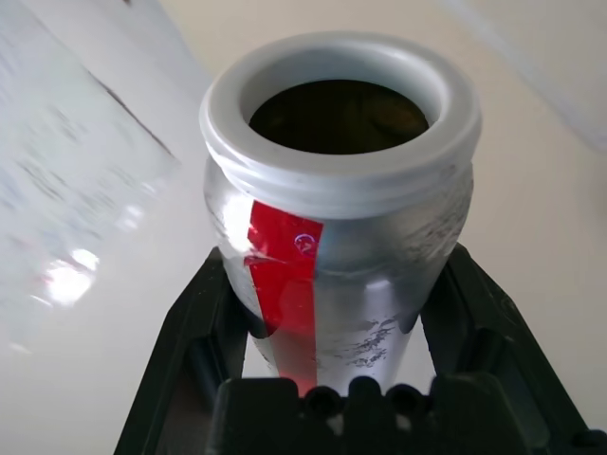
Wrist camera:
Which is the more distant of the bottle at <337, 245> and the point at <449, 300>? Answer: The point at <449, 300> is further away.
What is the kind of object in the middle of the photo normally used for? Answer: Holding drinks or liquids
Roughly how far is the point at <562, 419> from the point at <377, 58> in the actual scene? Answer: My estimate is 2.9 in.
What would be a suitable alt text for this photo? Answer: A shiny silver-grey bottle with a red stripe sits between black gripper fingers above a pale surface.
So how far away from us is the point at <377, 58> in this picture? Answer: Maybe 3.0 in.
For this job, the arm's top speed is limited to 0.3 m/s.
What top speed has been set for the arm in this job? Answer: The arm's top speed is set to 0.3 m/s.
Find the distance between the point at <395, 258> and the camera. Answer: Around 2.6 in.
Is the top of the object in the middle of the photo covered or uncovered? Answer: The top is open, with no lid or cap on it.
